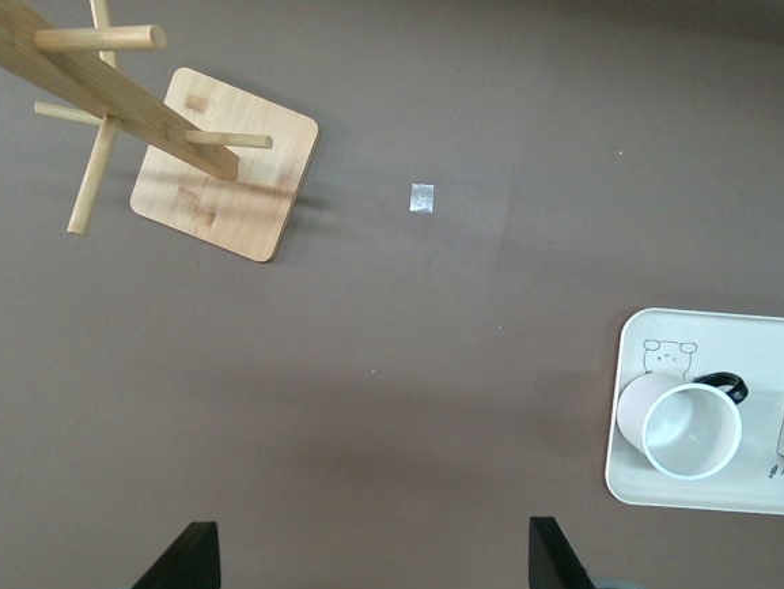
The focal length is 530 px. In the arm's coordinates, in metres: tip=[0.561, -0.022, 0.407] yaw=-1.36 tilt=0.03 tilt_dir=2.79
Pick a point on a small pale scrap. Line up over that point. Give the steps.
Small pale scrap: at (423, 191)
Spot straight below the gripper: (407, 347)
Gap right in the image: about 0.020 m
Gap up in the image: about 0.166 m
Image right, in the arm's axes = (cos(yaw), sin(yaw)) = (cos(-1.36), sin(-1.36)) = (0.209, -0.978)
Image up, in the arm's axes = (-sin(yaw), cos(yaw)) = (0.978, 0.209)
Move = gap right * image right + gap up * image up = 0.020 * (0.209, -0.978) + 0.166 * (0.978, 0.209) = (0.167, 0.015) m
New position = tip + move = (0.561, -0.022) + (0.167, 0.015) = (0.728, -0.007) m
Length of the move = sqrt(0.167^2 + 0.015^2) = 0.168 m
Already lined up (within 0.02 m)? 0.168 >= 0.02, so no
